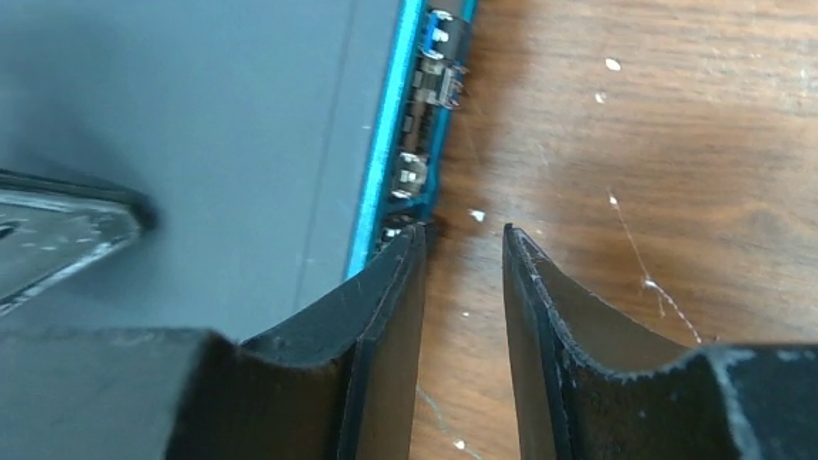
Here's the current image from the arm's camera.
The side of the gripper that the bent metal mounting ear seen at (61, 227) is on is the left.
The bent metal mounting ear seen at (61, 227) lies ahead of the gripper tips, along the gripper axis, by 0.020 m.
